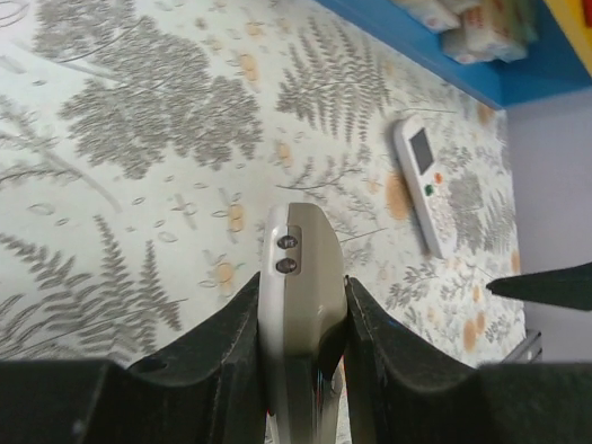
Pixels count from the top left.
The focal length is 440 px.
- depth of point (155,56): 233 mm.
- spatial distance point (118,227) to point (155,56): 91 mm.
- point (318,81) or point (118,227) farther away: Point (318,81).
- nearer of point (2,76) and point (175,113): Point (2,76).
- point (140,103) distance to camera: 224 mm.
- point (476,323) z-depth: 534 mm.
